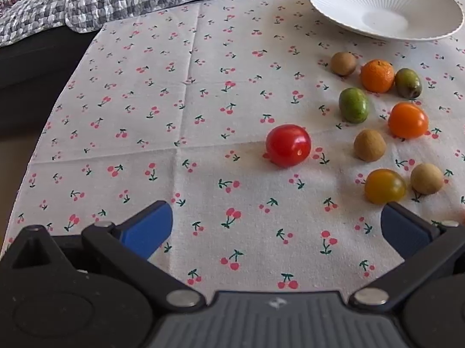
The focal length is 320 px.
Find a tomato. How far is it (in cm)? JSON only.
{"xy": [289, 143], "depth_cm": 25.9}
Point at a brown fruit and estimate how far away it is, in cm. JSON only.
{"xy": [370, 145], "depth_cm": 25.8}
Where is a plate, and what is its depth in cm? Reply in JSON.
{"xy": [384, 5], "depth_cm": 44.1}
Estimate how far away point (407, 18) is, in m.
0.419
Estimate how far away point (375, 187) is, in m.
0.232
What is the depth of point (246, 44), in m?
0.406
